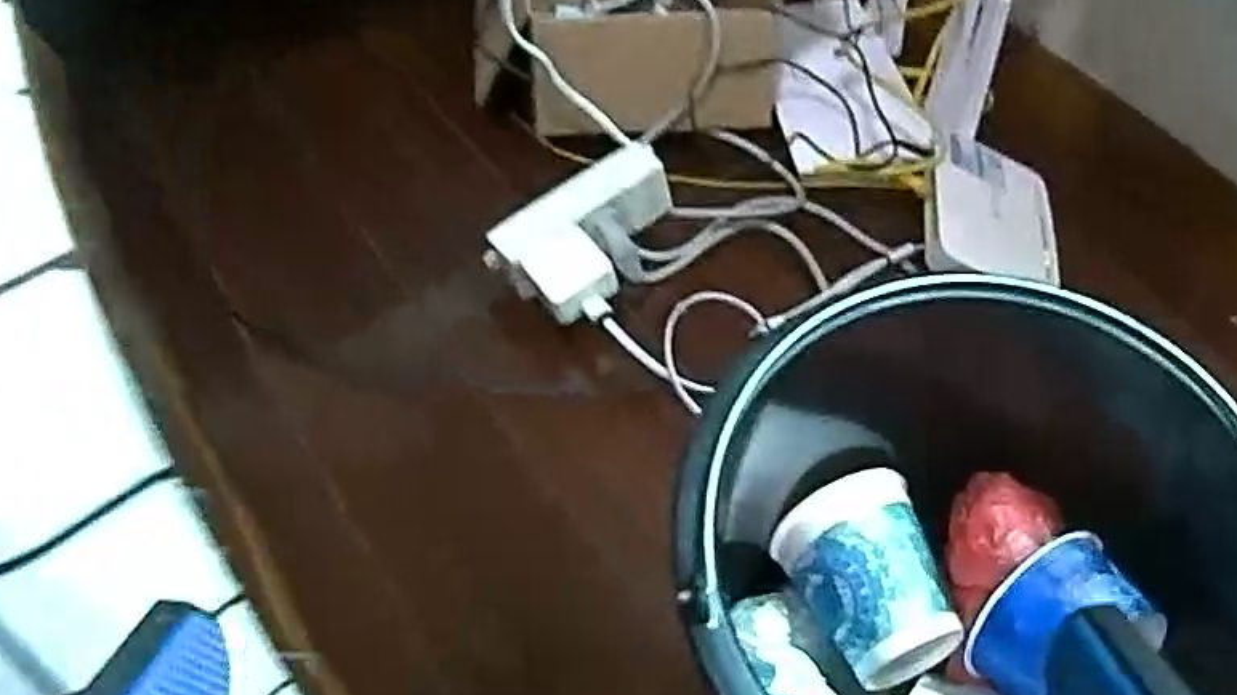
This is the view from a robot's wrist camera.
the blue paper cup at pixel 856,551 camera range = 0.42 m
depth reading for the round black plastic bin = 0.41 m
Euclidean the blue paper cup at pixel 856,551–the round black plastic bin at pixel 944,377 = 0.09 m
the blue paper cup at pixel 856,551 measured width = 0.06 m
